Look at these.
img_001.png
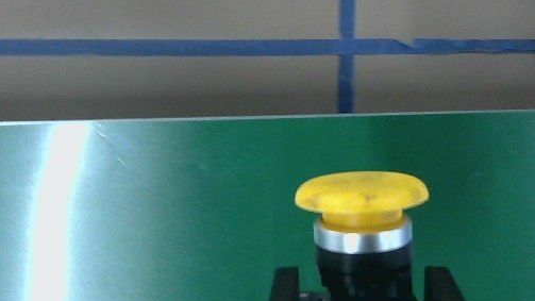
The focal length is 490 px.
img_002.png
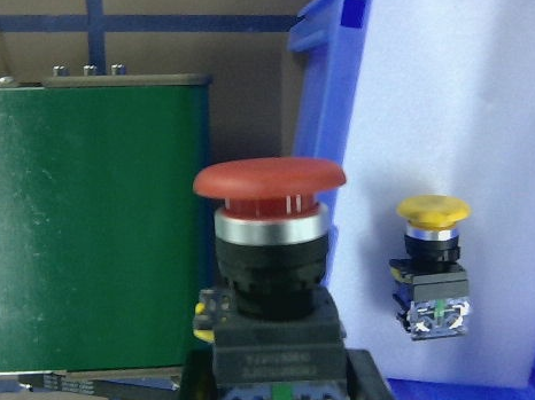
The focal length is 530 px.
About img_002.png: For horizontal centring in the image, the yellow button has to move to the left.
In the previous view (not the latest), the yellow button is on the right.
